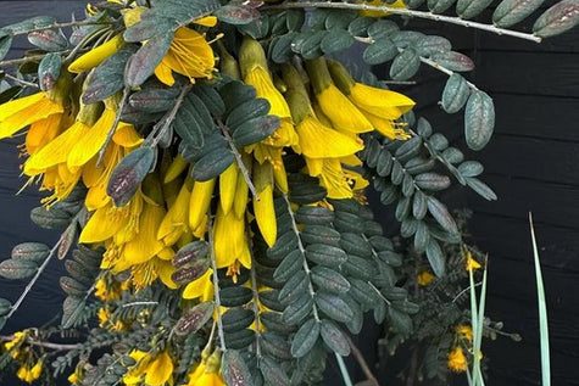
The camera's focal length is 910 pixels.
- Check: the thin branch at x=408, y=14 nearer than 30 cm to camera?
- Yes
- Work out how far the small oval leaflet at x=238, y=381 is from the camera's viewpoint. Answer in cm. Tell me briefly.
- I'd estimate 23 cm.
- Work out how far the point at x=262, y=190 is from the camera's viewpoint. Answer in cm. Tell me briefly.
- It's 25 cm away.
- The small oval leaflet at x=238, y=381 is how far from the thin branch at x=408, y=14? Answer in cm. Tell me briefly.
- That's roughly 10 cm.
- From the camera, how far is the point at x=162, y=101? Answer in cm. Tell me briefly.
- Its depth is about 23 cm.
